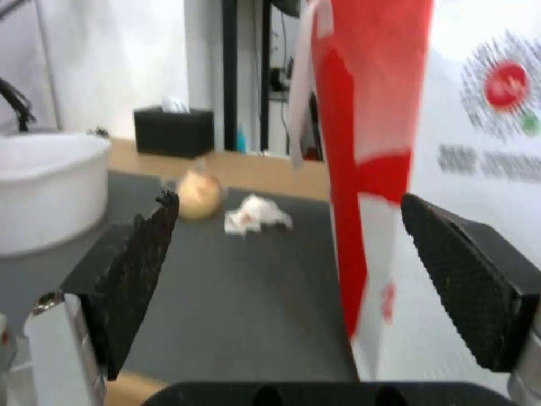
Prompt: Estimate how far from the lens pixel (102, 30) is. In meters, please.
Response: approx. 0.944 meters

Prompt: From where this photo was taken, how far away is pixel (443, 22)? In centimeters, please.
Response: approx. 16.0 centimeters

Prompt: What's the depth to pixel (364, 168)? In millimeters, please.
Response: approx. 203 millimeters

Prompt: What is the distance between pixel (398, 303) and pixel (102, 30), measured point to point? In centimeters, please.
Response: approx. 112.0 centimeters

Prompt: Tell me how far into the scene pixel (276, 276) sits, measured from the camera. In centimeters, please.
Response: approx. 37.2 centimeters

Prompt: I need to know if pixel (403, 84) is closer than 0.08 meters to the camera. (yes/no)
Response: no

